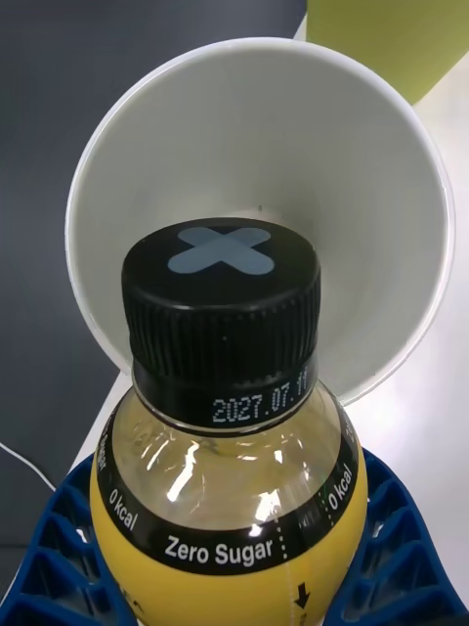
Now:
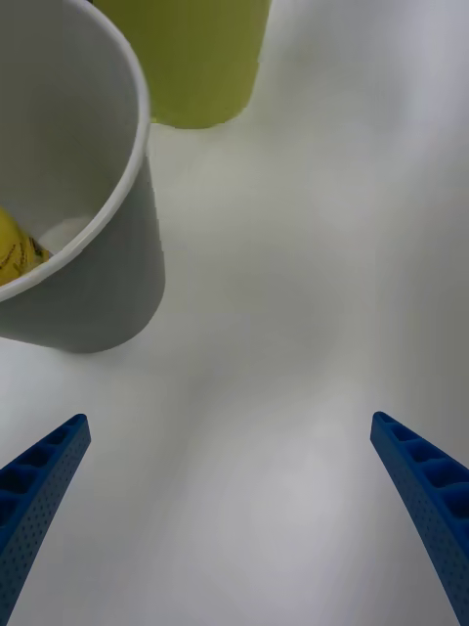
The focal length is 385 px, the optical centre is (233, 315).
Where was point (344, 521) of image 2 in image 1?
[456, 524]
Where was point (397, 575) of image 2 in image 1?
out of view
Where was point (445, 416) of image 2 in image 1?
out of view
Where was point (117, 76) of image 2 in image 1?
[410, 172]
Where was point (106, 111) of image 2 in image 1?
[355, 170]
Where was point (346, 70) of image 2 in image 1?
out of view
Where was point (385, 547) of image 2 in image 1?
out of view
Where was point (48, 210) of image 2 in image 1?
[223, 206]
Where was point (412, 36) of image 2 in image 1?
out of view
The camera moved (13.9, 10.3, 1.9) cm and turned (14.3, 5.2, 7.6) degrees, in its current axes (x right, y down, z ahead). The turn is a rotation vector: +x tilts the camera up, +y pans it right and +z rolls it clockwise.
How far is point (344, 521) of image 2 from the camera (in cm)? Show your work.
Match in image 1: (456, 524)
Lens distortion: small
Without the rotation = (456, 524) rotated by (-14.3, -5.2, -7.6) degrees = (480, 618)
Shift in x = 480 - 344 = 136 px
Pixels from centre = 480 - 233 = 247 px
Depth = (focal length × move right - pixels from centre × move ahead) / shift = (385 × 13.9 - 247 × 1.9) / 136 = (5351.5 - 469.3) / 136 = 4882.2 / 136 = 35.9 cm
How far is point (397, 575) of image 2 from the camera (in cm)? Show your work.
Match in image 1: out of view, so can't triangulate
Depth ≈ 34.0 cm
